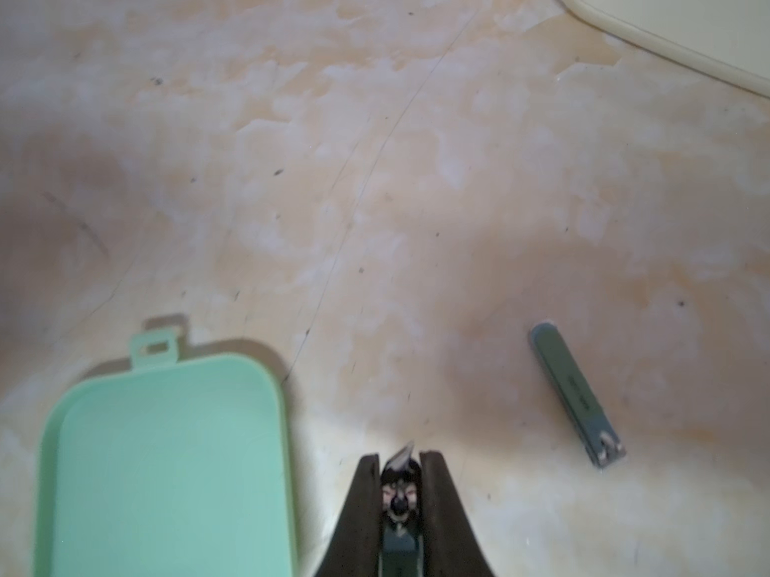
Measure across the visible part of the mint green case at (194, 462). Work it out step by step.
Real size ~ 11.3 cm
Opposite edges: (39, 462), (288, 462)
Size in the image = 288 - 39 = 249 px
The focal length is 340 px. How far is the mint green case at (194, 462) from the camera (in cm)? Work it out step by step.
Depth = focal length * real size / size in the image = 340 * 11.3 / 249 = 15.4 cm
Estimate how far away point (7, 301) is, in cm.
16.3
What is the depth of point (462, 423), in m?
0.143
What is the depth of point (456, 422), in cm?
14.4
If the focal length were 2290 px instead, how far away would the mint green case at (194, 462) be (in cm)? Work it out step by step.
Depth = focal length * real size / size in the image = 2290 * 11.3 / 249 = 103.9 cm
